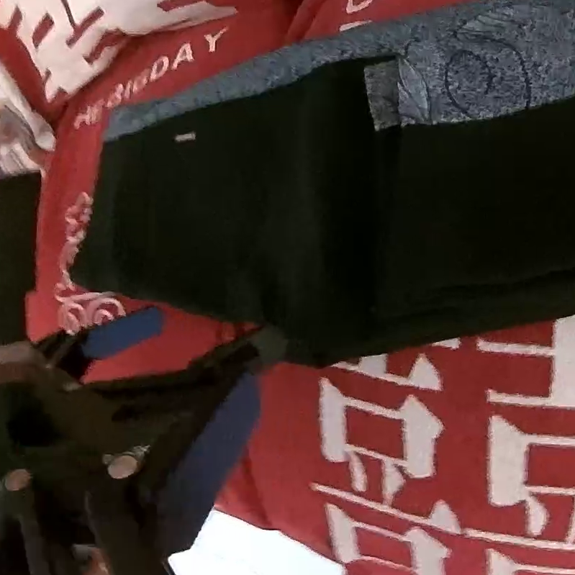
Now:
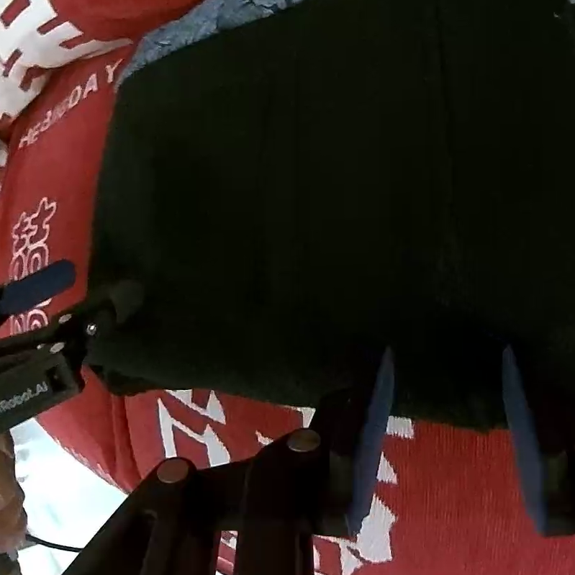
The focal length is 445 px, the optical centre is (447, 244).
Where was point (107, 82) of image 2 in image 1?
[207, 53]
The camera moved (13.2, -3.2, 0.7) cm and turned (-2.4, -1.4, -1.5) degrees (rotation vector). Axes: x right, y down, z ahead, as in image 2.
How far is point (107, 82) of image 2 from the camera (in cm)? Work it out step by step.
In image 1: (207, 53)
Lens distortion: too large to triangulate
Depth by eye ≈ 32.6 cm
